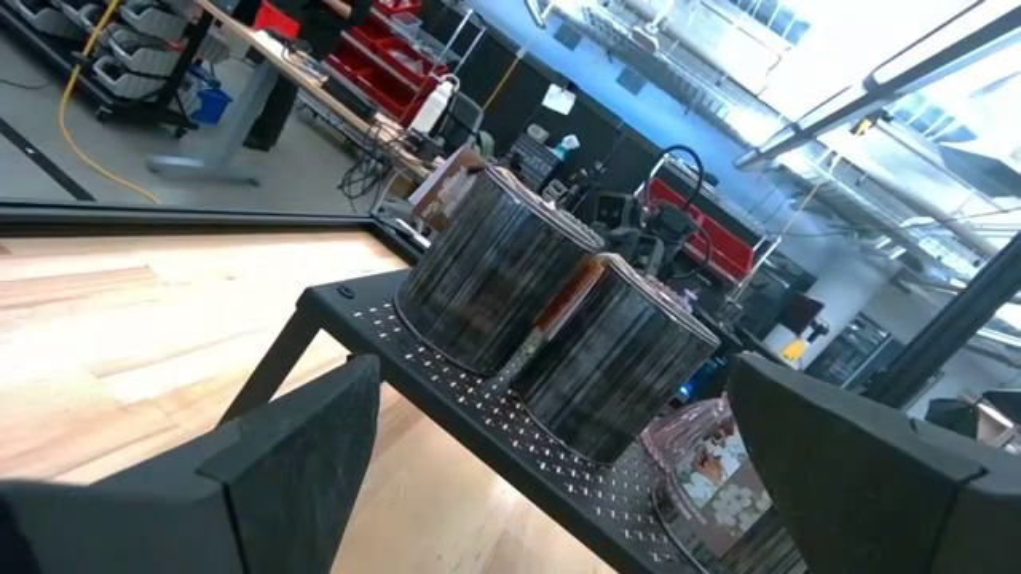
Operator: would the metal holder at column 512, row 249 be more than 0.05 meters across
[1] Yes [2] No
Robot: [1] Yes
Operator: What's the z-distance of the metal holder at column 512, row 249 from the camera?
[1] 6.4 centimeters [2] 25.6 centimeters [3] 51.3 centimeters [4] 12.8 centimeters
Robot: [2] 25.6 centimeters
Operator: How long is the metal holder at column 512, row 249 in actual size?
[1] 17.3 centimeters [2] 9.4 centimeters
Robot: [2] 9.4 centimeters
